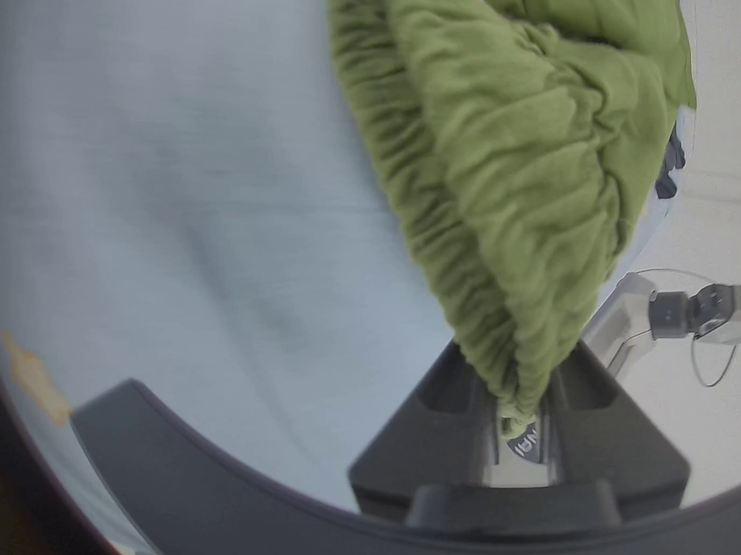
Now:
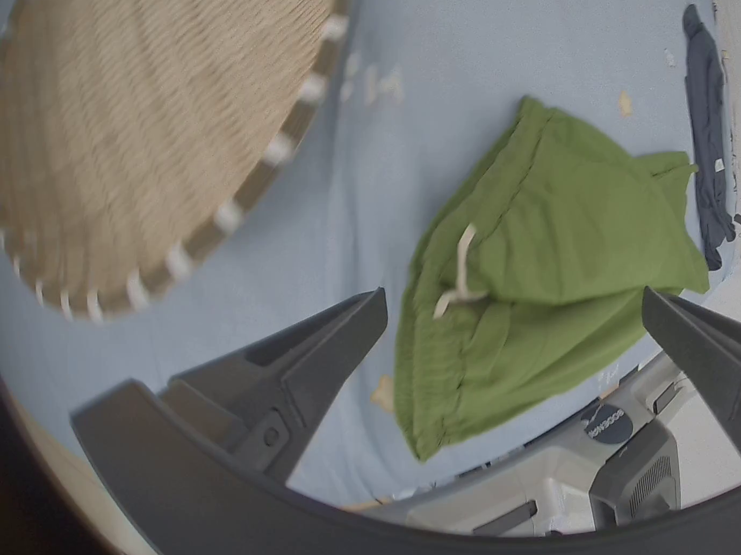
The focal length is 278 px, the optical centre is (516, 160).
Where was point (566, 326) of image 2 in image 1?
moved
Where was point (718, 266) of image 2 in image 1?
[672, 191]
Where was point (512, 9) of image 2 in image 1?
out of view
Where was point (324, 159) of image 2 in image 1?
out of view
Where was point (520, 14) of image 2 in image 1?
out of view
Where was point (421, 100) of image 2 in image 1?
out of view
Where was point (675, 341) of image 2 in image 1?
on the gripper
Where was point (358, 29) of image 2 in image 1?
out of view
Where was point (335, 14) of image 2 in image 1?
out of view
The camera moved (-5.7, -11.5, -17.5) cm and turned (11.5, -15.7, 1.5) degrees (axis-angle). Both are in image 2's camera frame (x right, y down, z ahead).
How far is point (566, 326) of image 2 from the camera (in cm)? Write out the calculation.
Match in image 1: it moved, so can't triangulate
Depth by eye ≈ 22.2 cm
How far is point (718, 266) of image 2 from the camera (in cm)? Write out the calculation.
Match in image 1: (672, 191)
Lens distortion: too large to triangulate
Depth by eye ≈ 54.9 cm
